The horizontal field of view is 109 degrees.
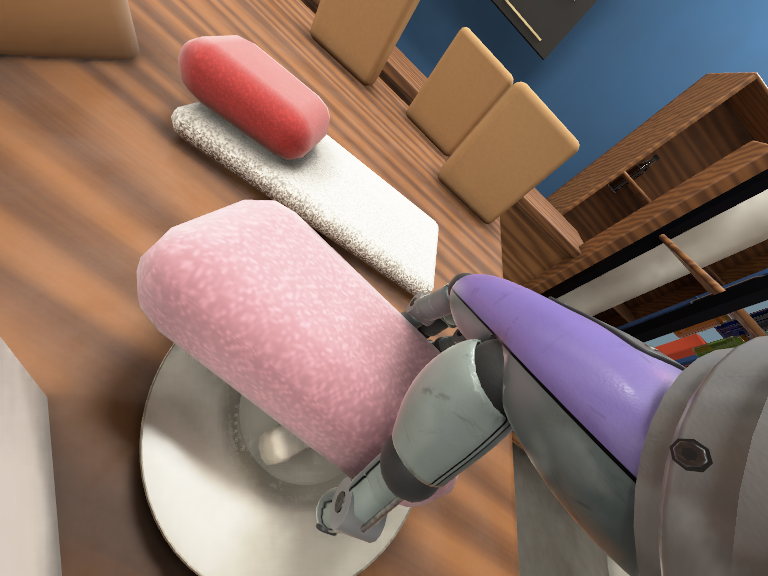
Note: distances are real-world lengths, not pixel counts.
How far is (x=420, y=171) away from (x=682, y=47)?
2726mm

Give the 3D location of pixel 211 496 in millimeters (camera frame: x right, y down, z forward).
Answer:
(-80, 96, 126)

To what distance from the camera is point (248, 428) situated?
15.8 centimetres

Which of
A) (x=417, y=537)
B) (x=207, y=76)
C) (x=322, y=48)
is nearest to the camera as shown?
(x=417, y=537)

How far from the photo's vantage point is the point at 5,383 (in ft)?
0.254

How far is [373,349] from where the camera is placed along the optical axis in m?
0.128

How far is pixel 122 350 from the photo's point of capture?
148mm

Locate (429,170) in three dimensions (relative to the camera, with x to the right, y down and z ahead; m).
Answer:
(0.103, -0.266, 0.617)

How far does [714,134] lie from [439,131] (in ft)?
7.050

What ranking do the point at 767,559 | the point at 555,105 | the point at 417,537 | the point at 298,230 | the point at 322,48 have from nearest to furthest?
1. the point at 767,559
2. the point at 298,230
3. the point at 417,537
4. the point at 322,48
5. the point at 555,105

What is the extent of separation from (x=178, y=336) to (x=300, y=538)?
116 mm

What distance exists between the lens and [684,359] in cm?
163.2

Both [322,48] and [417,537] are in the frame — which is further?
[322,48]

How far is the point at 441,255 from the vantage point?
0.427 meters

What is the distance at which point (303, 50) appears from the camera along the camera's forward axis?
561 millimetres

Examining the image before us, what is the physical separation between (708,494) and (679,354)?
2.540 metres

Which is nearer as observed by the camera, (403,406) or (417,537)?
(403,406)

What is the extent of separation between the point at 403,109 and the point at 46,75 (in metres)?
0.735

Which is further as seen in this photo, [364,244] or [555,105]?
[555,105]

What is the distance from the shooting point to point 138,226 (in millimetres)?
187

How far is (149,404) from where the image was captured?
0.129 meters

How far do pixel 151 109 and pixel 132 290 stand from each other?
19.3 cm

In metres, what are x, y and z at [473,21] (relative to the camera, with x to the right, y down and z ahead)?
(0.685, -2.040, 2.090)
